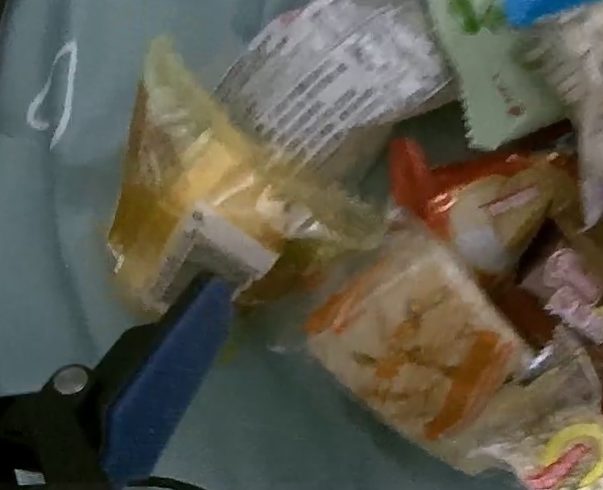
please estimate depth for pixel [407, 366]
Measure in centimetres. 13.5cm
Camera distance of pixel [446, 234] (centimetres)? 15.3cm
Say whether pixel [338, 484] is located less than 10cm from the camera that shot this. No
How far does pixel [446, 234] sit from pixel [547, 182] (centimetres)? 3.6cm
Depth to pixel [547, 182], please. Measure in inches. 5.7in
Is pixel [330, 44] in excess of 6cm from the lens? Yes
